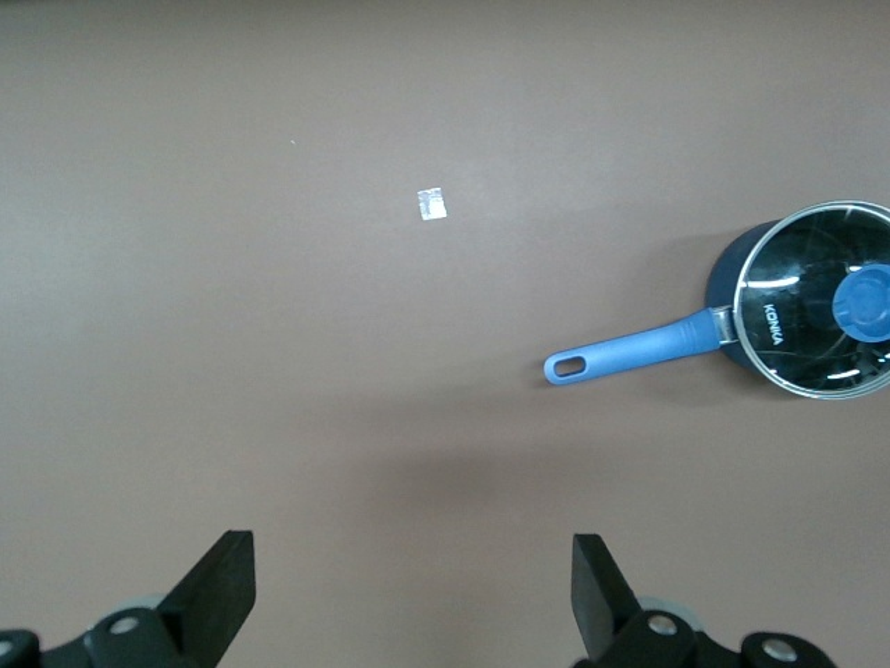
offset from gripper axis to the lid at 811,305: Right 31 cm; up 7 cm.
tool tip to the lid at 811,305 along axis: 29 cm.
